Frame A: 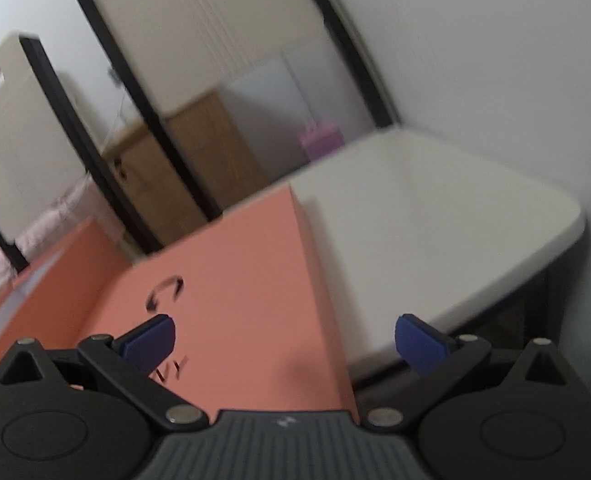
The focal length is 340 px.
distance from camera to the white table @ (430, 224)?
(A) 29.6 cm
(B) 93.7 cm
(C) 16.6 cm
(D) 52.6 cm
A

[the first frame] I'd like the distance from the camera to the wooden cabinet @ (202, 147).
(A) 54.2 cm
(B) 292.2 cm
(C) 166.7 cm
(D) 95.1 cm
D

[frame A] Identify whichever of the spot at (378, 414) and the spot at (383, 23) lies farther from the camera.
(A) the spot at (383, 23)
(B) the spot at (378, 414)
A

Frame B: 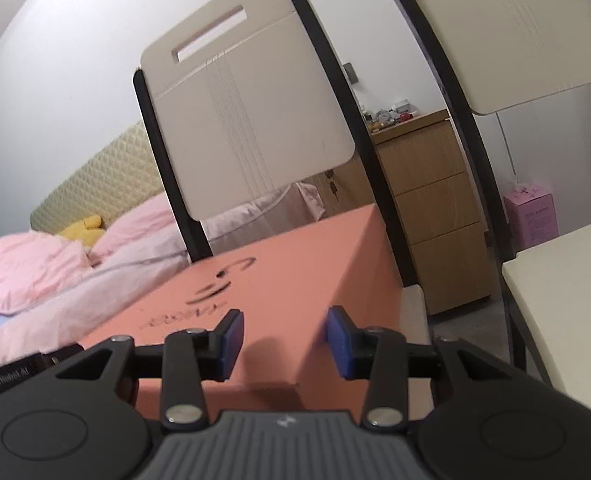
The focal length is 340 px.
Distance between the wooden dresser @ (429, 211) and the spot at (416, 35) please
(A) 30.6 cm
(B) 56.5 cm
B

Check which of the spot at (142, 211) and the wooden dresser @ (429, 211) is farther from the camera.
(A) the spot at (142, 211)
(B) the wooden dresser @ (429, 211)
A

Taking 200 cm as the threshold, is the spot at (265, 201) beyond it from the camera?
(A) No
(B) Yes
A

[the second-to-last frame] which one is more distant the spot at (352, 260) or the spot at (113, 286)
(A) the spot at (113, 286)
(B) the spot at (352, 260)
A

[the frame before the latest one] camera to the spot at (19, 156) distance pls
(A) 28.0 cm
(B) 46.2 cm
B

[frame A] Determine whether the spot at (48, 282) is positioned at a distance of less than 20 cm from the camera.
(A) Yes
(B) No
B

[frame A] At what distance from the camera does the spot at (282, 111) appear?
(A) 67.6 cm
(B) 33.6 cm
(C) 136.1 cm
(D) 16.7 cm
C

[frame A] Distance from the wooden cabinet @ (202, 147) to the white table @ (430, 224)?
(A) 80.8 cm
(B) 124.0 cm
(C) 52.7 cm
A

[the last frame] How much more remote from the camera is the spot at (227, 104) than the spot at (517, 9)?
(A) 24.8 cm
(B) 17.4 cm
B

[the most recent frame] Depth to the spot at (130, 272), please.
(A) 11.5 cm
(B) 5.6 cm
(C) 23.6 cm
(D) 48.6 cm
D

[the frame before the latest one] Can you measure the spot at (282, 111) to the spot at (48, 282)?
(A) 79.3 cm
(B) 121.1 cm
B

